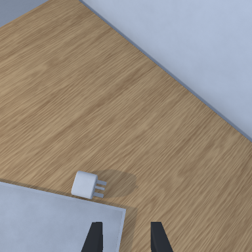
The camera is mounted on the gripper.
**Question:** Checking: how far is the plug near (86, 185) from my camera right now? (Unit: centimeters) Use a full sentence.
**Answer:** The camera sees the plug near (86, 185) at a depth of 33.8 cm.

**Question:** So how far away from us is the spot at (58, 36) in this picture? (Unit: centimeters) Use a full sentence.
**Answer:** The estimated depth of the spot at (58, 36) from the camera is 49.8 cm.

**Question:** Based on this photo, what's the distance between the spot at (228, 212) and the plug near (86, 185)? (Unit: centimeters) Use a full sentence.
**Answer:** The plug near (86, 185) lies at a distance from the spot at (228, 212) of about 26.6 cm.

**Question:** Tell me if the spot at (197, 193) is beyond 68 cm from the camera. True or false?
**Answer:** False

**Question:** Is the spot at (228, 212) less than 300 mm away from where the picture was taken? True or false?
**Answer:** False

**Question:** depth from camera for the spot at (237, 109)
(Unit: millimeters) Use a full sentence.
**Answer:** The estimated depth of the spot at (237, 109) from the camera is 414 mm.

